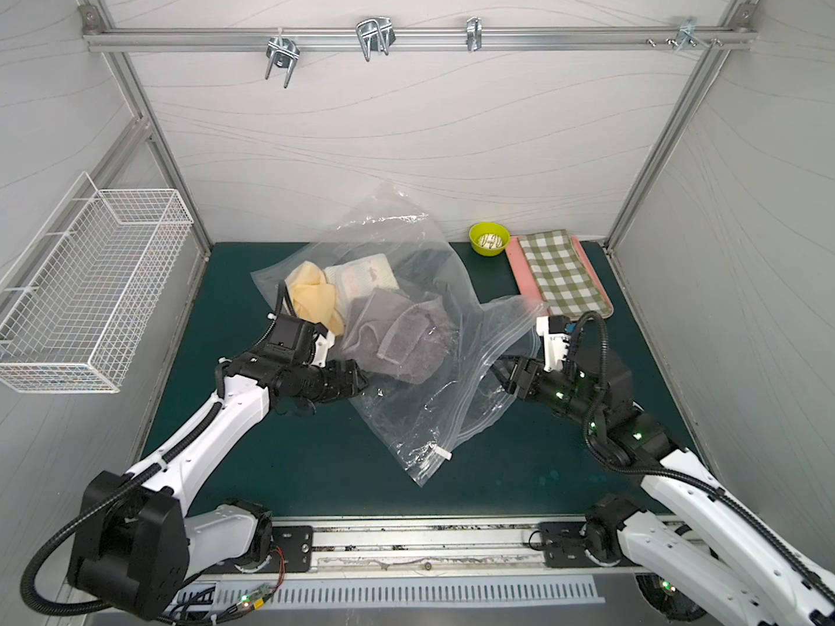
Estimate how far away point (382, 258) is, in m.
1.146
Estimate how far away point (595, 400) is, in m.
0.586
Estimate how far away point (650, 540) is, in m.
0.607
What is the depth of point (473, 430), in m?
0.848
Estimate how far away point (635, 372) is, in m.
0.565
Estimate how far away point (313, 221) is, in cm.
120.0
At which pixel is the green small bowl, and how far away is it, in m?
(487, 238), 1.214 m
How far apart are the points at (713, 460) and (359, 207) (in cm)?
100.7
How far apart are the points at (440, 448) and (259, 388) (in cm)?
39.5
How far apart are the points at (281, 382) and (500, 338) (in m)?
0.377
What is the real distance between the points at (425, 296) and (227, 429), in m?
0.681
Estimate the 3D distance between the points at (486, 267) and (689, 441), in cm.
60.3
